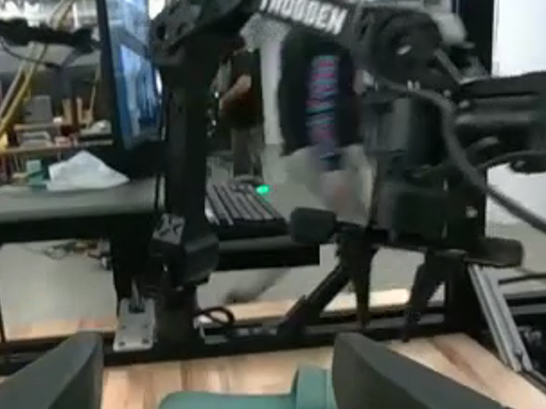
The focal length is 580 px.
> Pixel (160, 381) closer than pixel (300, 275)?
yes
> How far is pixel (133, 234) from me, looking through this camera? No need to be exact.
1004 mm
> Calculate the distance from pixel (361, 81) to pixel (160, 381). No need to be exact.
385 mm
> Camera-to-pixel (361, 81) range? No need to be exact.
551 mm
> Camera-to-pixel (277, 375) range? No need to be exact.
663 mm
